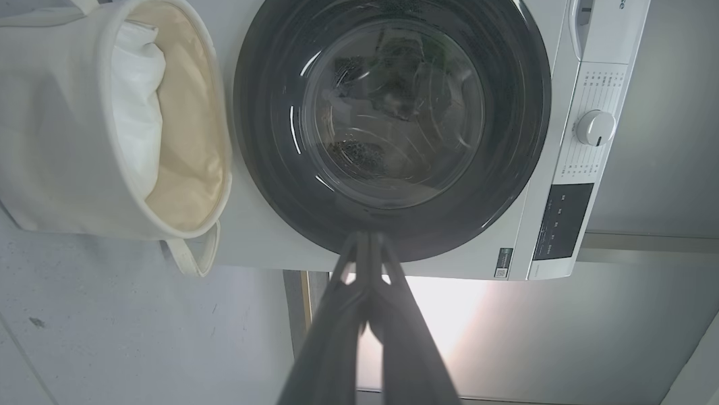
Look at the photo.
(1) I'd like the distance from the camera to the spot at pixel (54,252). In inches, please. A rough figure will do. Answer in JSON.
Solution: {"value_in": 20}
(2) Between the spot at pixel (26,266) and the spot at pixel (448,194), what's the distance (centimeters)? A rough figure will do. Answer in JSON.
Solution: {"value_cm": 64}
